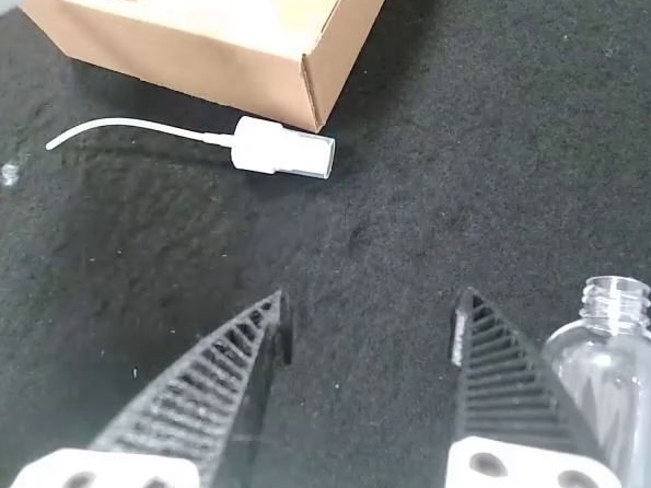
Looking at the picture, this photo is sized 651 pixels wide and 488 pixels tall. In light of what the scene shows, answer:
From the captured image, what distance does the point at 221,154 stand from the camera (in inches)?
8.89

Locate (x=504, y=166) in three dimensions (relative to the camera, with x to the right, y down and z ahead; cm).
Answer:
(7.6, -3.3, 21.1)

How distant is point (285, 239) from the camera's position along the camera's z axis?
210mm

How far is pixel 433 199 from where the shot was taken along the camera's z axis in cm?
21.0

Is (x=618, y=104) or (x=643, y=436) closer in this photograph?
(x=643, y=436)

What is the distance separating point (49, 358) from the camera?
20.5 cm

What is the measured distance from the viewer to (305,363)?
19.4 cm

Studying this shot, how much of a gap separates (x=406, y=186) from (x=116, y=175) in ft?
0.435

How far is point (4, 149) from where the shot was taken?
0.240 meters

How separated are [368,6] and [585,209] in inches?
5.13

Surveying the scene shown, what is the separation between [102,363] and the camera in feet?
0.662

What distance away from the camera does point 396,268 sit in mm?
202

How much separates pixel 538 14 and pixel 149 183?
0.646 ft

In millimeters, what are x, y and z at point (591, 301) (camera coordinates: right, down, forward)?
(88, 19, 166)

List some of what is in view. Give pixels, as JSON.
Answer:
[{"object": "uncapped clear bottle", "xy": [619, 360]}]

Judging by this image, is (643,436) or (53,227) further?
(53,227)

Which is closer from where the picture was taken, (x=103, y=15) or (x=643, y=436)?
(x=643, y=436)

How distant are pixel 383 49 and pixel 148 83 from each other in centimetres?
11.7
